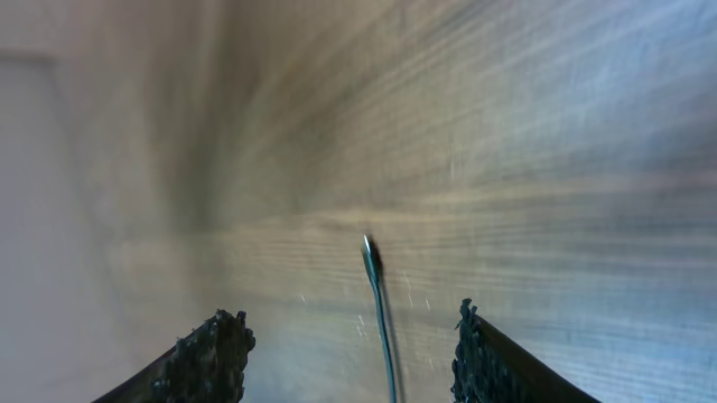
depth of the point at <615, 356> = 16.6cm
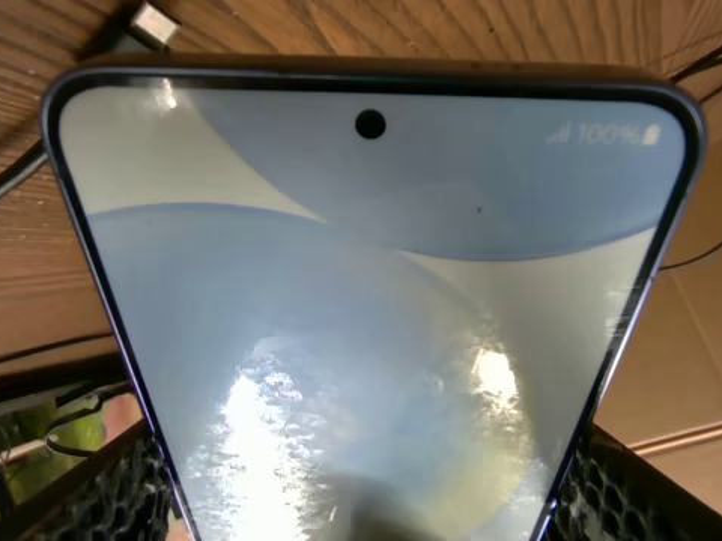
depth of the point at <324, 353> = 7.1cm
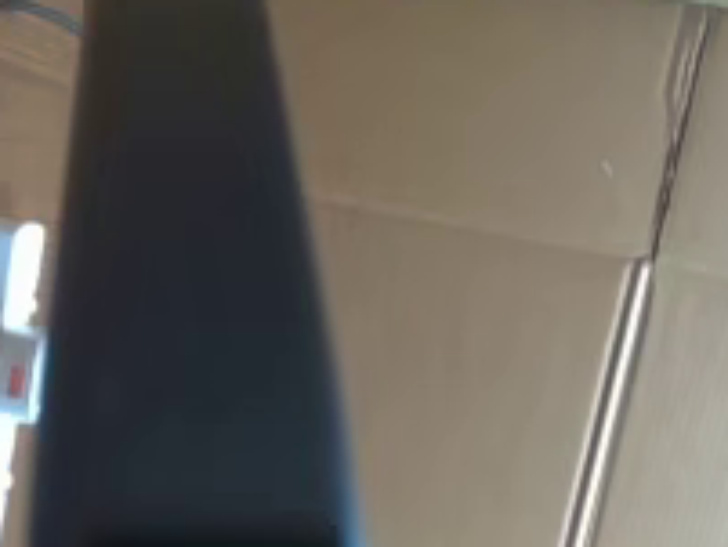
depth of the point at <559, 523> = 106.0cm
